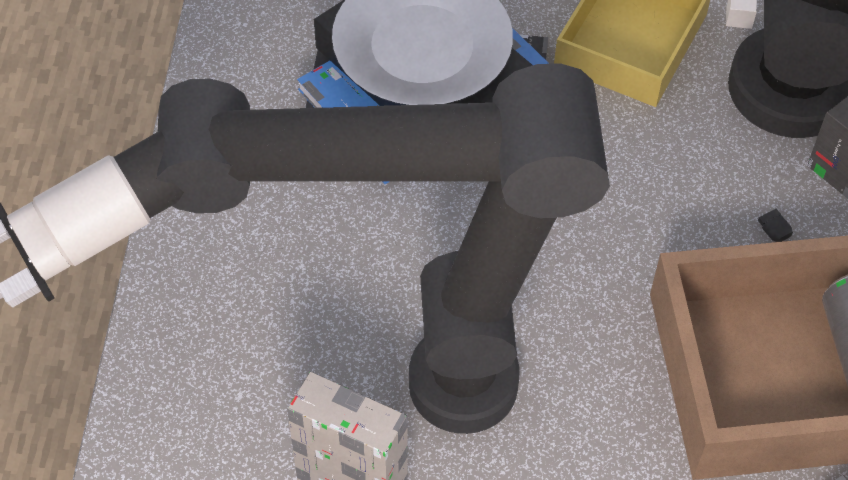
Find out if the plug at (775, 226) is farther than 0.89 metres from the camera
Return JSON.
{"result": true}
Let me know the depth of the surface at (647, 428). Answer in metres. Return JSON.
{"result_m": 1.44}
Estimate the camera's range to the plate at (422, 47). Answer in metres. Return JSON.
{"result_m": 1.59}
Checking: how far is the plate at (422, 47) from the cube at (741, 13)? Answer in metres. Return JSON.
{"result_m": 0.37}
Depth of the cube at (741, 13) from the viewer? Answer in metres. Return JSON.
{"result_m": 1.69}
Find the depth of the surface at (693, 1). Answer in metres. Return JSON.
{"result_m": 1.71}
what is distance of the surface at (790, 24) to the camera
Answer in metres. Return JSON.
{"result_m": 1.50}
